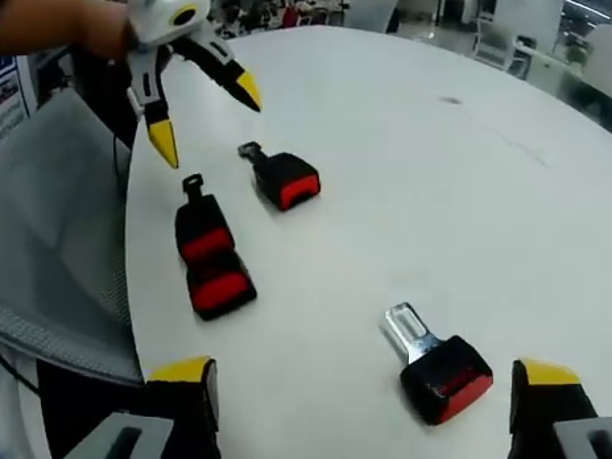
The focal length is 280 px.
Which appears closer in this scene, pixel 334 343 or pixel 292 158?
pixel 334 343

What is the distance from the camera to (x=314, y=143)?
39.6 cm

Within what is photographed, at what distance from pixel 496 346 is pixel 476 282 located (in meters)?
0.06

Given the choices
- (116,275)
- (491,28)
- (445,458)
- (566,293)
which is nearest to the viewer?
(445,458)

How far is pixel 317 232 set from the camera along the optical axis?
0.27 m

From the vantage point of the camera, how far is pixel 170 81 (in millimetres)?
809

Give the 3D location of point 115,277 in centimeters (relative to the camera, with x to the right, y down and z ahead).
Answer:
(-21.6, 4.7, 25.6)

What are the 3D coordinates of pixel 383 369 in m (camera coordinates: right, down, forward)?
(0.051, 0.097, 0.170)

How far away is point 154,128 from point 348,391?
28.7 centimetres

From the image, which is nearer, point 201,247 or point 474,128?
point 201,247

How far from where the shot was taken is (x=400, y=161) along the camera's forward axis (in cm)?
35.1

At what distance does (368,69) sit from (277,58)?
31.1cm

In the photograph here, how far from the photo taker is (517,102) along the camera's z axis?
576 mm

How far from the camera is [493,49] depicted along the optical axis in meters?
2.18

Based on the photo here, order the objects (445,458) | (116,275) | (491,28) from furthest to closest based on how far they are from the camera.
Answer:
(491,28)
(116,275)
(445,458)

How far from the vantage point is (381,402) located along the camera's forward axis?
0.15 meters

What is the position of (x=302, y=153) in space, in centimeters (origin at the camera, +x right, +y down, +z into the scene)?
(-0.6, -10.4, 37.6)

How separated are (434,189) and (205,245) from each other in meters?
0.26

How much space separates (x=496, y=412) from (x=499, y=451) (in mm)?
32

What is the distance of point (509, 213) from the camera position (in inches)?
10.71

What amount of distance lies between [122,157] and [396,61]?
783 millimetres

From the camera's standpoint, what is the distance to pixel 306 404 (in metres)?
0.16
